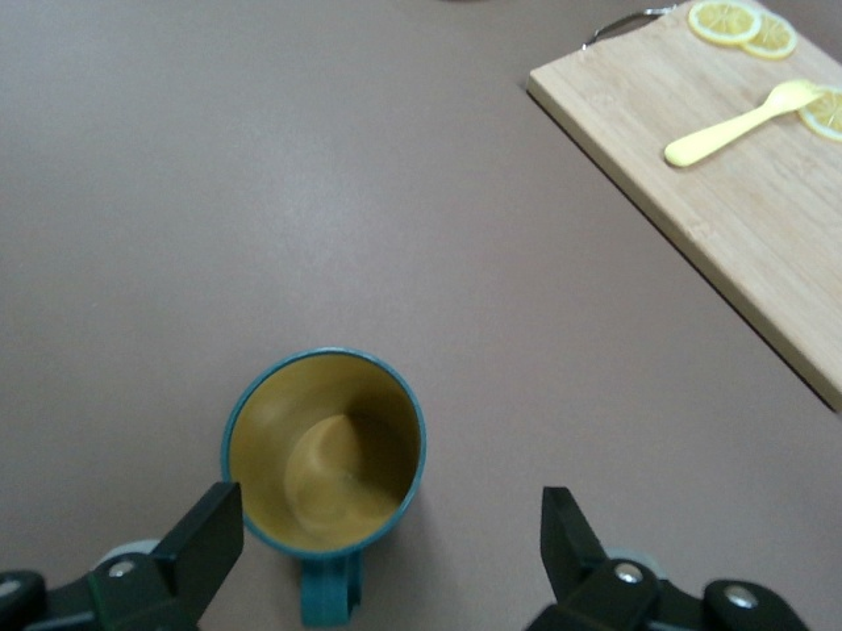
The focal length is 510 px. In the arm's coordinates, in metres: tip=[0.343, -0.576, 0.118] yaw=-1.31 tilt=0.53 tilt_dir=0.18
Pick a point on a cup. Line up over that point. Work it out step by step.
Cup: pixel (325, 434)
Going straight down, the gripper lands at: (398, 533)
Offset right in the image: about -0.042 m
Offset up in the image: about 0.055 m
Image right, in the arm's axes = (cos(yaw), sin(yaw)) = (cos(-1.31), sin(-1.31)) = (0.258, -0.966)
Image up, in the arm's axes = (-sin(yaw), cos(yaw)) = (0.966, 0.258)
Move = offset right * image right + offset up * image up = -0.042 * (0.258, -0.966) + 0.055 * (0.966, 0.258) = (0.042, 0.055) m
Goal = tip + move = (0.343, -0.576) + (0.042, 0.055) = (0.385, -0.521) m
Distance to move = sqrt(0.042^2 + 0.055^2) = 0.069 m
Lined up to begin with (within 0.02 m)? 0.069 >= 0.02, so no
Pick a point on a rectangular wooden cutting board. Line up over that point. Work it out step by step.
Rectangular wooden cutting board: pixel (753, 213)
Going straight down, the gripper lands at: (398, 533)
Offset right in the image: about 0.251 m
Offset up in the image: about 0.204 m
Image right, in the arm's axes = (cos(yaw), sin(yaw)) = (cos(-1.31), sin(-1.31)) = (0.258, -0.966)
Image up, in the arm's axes = (-sin(yaw), cos(yaw)) = (0.966, 0.258)
Move = offset right * image right + offset up * image up = 0.251 * (0.258, -0.966) + 0.204 * (0.966, 0.258) = (0.262, -0.190) m
Goal = tip + move = (0.343, -0.576) + (0.262, -0.190) = (0.605, -0.766) m
Distance to move = sqrt(0.262^2 + (-0.190)^2) = 0.324 m
Lined up to begin with (within 0.02 m)? 0.324 >= 0.02, so no
